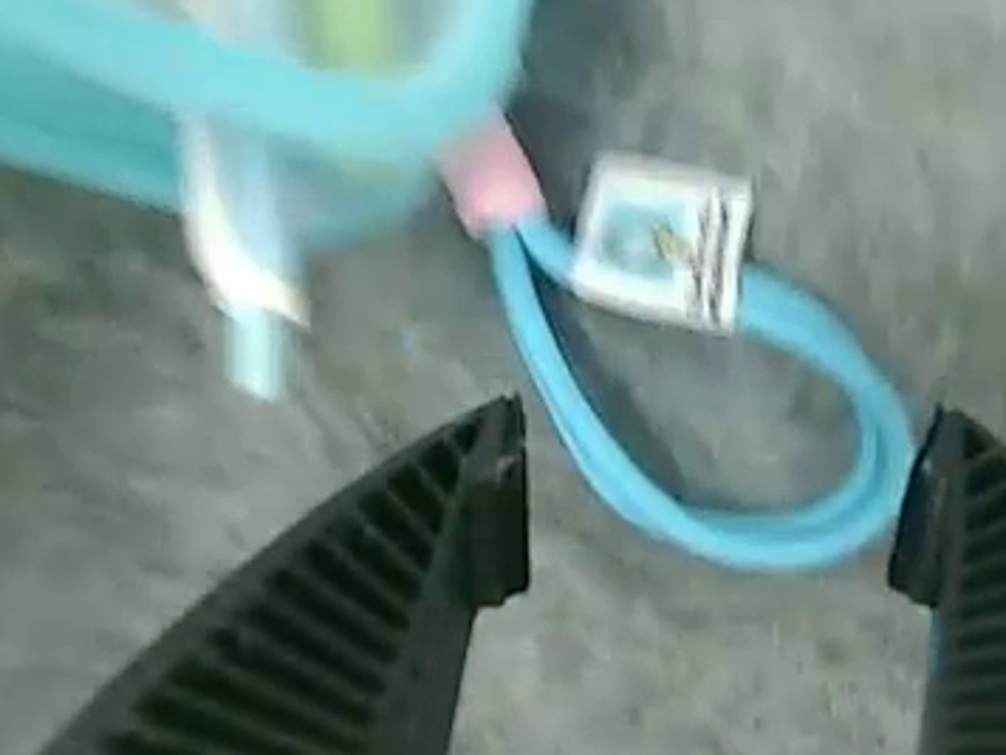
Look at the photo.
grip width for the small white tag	3.1 centimeters.
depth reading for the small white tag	23.1 centimeters.
